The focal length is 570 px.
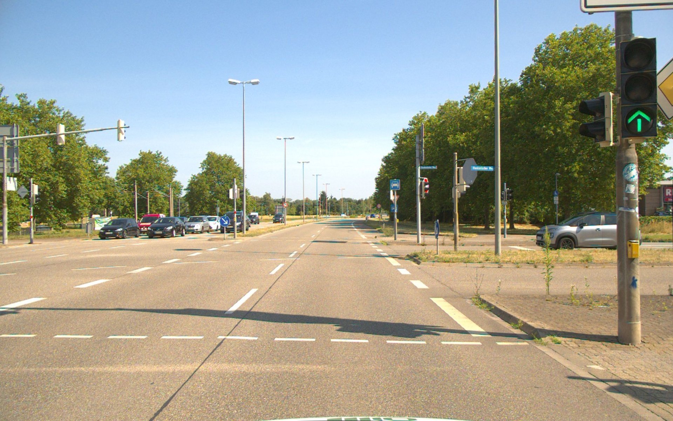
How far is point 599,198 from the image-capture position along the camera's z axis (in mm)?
50072

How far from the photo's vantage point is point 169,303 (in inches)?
385

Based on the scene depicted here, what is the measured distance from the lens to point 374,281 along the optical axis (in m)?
13.4

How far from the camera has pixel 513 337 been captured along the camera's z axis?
7406mm

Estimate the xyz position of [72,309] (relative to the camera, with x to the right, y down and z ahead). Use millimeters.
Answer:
(-4435, 1597, 9293)

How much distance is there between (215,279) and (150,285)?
1.61 m

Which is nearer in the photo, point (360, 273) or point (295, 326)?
point (295, 326)

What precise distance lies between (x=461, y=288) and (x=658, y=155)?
132ft

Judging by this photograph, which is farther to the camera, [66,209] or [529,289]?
[66,209]

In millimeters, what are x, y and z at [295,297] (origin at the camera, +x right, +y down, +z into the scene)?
(-876, 1625, 10672)

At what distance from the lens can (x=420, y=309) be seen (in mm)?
9396

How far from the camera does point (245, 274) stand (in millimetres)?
14602

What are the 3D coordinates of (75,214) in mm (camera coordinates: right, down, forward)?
(-30458, 760, 64597)

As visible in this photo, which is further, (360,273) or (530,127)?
(530,127)

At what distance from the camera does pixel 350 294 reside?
11170mm

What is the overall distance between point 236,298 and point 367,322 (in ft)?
10.8

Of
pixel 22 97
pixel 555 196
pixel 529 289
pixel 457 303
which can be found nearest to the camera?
pixel 457 303

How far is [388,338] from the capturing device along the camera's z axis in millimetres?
7281

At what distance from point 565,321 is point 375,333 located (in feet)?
8.91

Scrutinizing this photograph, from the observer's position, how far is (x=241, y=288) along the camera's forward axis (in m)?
11.8

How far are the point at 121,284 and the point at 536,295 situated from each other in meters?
8.78

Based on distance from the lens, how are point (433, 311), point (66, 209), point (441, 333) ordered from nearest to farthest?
point (441, 333), point (433, 311), point (66, 209)

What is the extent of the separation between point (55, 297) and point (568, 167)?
39.6 metres
